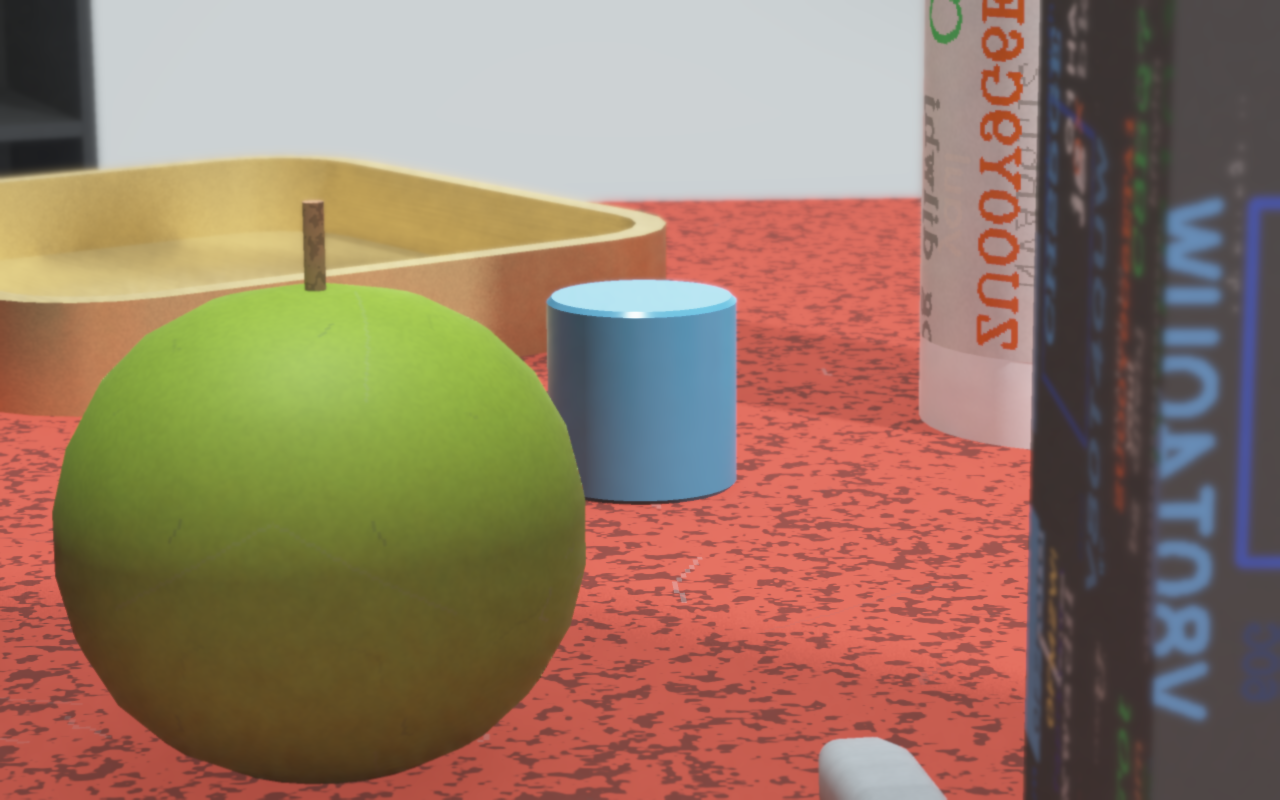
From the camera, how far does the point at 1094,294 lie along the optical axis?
0.239 meters

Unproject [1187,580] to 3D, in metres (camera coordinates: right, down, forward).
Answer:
(0.038, 0.012, 0.210)

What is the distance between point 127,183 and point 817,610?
334 mm

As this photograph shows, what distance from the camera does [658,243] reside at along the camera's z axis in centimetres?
62.1

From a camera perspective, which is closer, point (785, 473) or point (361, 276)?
point (785, 473)

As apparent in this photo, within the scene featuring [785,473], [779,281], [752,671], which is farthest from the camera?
[779,281]

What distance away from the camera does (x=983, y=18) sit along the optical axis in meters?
0.509

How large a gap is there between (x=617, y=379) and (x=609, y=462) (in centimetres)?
1.3

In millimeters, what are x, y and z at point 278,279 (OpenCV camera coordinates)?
(-67, -22, 566)

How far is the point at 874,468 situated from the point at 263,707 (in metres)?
0.193

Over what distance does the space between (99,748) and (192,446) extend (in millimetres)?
55

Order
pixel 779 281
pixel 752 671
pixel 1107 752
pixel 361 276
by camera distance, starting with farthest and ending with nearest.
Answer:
1. pixel 779 281
2. pixel 361 276
3. pixel 752 671
4. pixel 1107 752

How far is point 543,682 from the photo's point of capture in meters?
0.391

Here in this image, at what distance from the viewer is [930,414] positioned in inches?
21.07

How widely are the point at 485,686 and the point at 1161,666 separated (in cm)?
13.9

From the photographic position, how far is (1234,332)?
0.676ft

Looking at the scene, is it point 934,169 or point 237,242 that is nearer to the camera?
point 934,169

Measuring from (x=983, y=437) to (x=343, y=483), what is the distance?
217 millimetres

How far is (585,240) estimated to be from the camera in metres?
0.608

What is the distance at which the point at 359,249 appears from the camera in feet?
2.324

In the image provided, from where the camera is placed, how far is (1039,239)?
274mm

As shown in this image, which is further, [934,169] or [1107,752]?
[934,169]

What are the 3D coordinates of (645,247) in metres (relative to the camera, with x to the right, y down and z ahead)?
(0.001, -0.031, 0.616)
